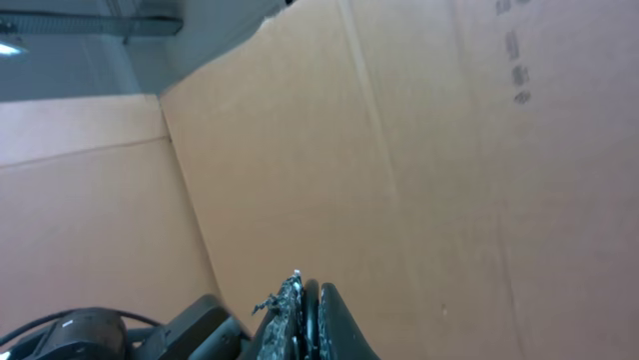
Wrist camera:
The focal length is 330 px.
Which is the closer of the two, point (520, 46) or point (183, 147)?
point (520, 46)
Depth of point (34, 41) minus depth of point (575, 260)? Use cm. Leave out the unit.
296.3
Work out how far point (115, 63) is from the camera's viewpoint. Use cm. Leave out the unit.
386.5
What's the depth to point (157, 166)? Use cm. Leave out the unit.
104.6
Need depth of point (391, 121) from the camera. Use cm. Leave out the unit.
47.6
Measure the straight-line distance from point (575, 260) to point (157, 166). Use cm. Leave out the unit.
106.8
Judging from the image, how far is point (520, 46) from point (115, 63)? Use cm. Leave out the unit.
457.4
